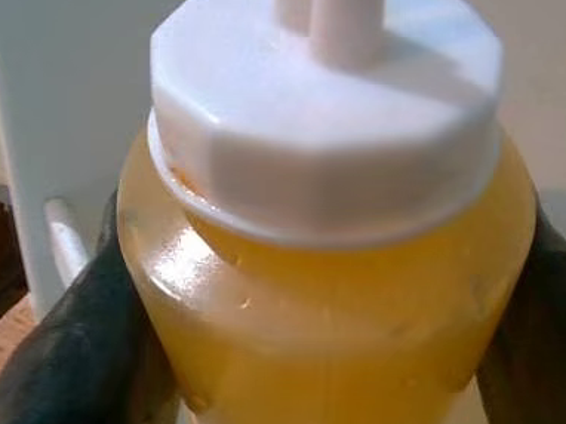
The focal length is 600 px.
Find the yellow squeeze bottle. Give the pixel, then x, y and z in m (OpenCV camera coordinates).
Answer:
(323, 292), at (0.004, 0.008, 0.059)

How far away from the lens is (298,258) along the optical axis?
0.059 metres

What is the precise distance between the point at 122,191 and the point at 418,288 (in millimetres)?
34

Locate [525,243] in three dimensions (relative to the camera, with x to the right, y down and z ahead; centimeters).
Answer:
(2.7, 0.4, 6.8)

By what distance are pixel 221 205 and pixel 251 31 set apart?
0.018m

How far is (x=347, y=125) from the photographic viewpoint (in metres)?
0.054

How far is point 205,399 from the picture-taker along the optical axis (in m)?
0.072

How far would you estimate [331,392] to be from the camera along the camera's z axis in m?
0.064

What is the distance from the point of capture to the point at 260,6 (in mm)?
63

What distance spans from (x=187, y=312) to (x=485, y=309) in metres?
0.032

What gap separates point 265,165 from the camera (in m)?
0.054

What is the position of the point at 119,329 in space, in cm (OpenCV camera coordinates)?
(-1.7, 1.2, 6.0)

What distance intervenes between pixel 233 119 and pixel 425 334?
29 millimetres

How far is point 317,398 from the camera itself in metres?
0.064

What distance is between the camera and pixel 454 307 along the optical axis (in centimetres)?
6.2
